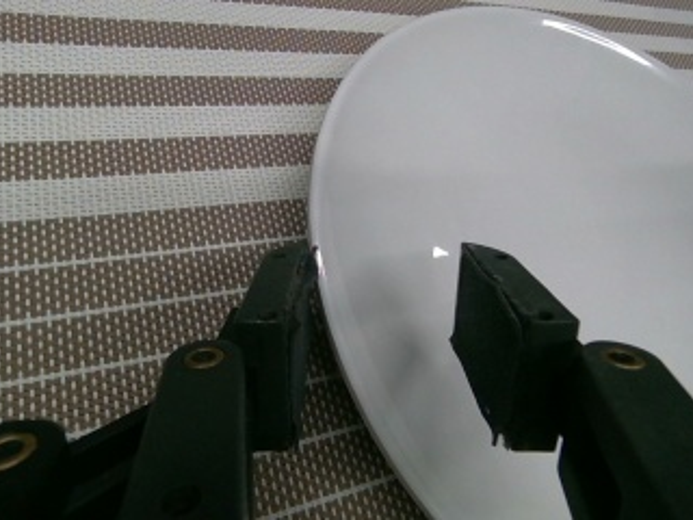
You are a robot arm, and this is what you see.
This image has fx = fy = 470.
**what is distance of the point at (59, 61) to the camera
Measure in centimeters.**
13 centimeters

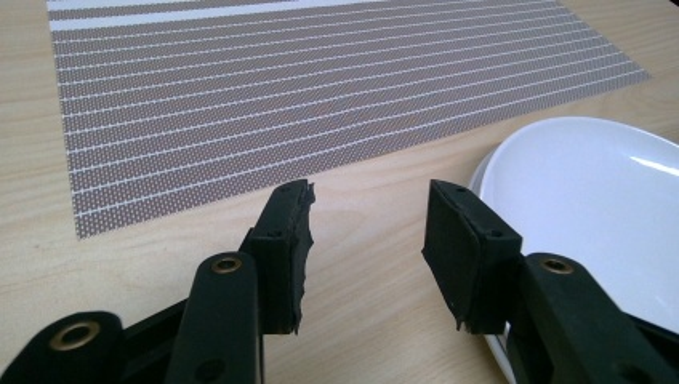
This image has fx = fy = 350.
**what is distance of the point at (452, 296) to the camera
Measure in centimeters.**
9 centimeters

